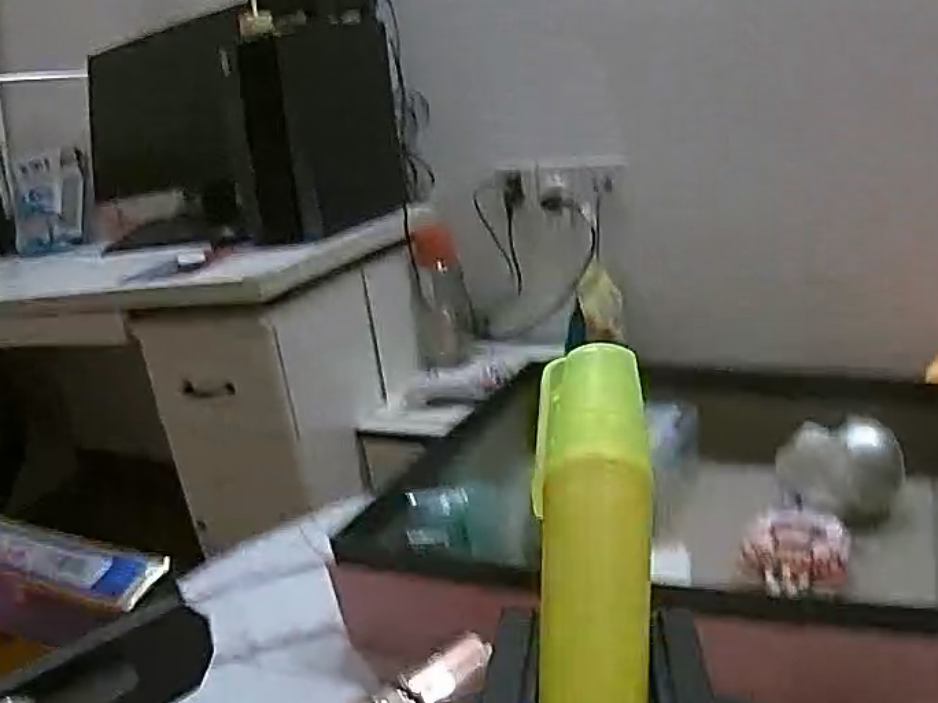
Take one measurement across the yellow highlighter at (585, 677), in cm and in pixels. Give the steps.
Actual size: about 1.4 cm
Endpoints: (538, 677), (646, 677)
Apparent size = 646 - 538 = 108 px
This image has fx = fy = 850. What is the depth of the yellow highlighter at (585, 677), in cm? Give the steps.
Depth = focal length * actual size / apparent size = 850 * 1.4 / 108 = 11.0 cm
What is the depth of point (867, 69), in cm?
123.0
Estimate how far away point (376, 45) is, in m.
1.364
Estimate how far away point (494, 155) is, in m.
1.496
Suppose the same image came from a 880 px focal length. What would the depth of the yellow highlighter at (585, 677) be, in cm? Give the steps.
Depth = focal length * actual size / apparent size = 880 * 1.4 / 108 = 11.4 cm
